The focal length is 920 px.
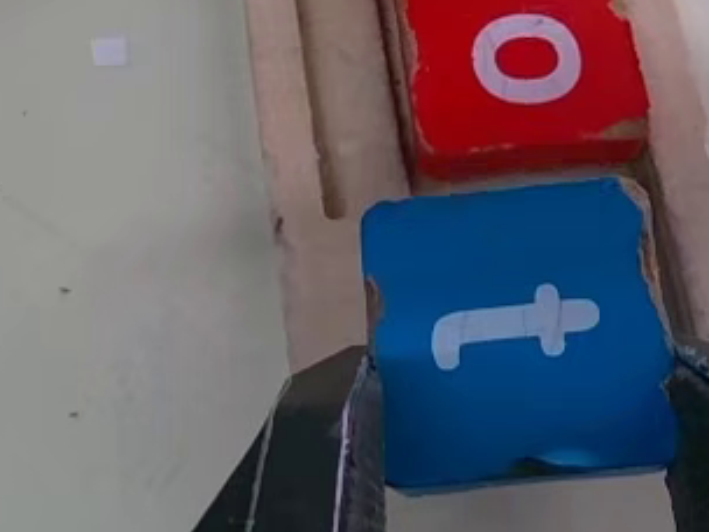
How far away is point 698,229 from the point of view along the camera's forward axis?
0.118 metres

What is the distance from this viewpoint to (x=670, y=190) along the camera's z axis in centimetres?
12.0

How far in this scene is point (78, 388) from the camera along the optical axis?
0.411 feet

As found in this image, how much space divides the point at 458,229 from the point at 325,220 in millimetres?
28

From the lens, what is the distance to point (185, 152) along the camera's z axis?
134 millimetres

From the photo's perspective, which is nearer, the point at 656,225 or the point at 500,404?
the point at 500,404

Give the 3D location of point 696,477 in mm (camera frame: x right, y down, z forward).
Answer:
(32, 20, 82)

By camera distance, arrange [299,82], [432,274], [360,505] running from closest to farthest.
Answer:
[360,505], [432,274], [299,82]

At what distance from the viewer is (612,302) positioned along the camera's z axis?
0.094 meters

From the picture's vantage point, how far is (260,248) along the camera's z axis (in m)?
0.129

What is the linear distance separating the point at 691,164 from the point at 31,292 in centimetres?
9.2

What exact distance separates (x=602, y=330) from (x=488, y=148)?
1.24 inches

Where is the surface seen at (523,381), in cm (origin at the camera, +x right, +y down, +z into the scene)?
(1.7, 1.2, 9.2)

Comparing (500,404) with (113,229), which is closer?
(500,404)

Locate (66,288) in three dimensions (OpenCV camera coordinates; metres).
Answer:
(-0.039, 0.003, 0.130)

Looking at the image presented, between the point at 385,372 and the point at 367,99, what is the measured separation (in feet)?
0.156

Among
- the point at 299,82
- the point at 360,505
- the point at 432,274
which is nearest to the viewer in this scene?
the point at 360,505

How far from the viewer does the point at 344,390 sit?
0.085 meters

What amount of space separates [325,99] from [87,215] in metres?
0.037

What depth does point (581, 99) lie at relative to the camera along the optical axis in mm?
115

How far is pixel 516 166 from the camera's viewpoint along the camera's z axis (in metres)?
0.117

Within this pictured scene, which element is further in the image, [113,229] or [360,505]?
[113,229]
